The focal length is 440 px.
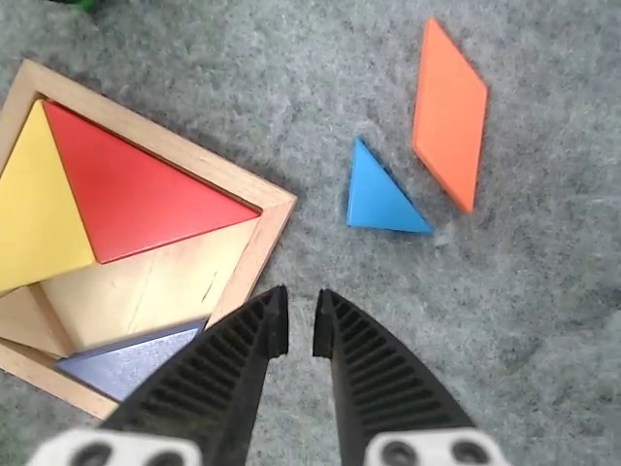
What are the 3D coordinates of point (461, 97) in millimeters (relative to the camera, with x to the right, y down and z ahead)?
(53, -51, 166)

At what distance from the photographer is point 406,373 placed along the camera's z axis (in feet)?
0.305

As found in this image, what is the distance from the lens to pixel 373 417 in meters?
0.082

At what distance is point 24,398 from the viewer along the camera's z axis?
192 mm

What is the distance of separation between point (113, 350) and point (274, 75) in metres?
0.130

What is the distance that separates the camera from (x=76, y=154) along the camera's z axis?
171 millimetres

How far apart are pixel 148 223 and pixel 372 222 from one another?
8.8 cm

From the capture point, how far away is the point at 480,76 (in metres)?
0.174

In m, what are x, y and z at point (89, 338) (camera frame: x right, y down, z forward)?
(-0.098, 0.044, 0.186)

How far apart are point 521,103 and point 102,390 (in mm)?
206

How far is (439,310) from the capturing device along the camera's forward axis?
18.2 cm

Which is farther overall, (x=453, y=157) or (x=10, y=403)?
(x=10, y=403)

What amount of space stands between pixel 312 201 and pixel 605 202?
0.117m

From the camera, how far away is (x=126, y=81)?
17.8 centimetres

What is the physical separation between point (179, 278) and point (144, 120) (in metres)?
0.064

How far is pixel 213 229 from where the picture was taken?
0.174 metres

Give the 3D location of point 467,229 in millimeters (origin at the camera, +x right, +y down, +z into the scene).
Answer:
(60, -2, 179)

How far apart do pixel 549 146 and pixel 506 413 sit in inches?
4.39

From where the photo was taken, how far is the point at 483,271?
0.594 ft
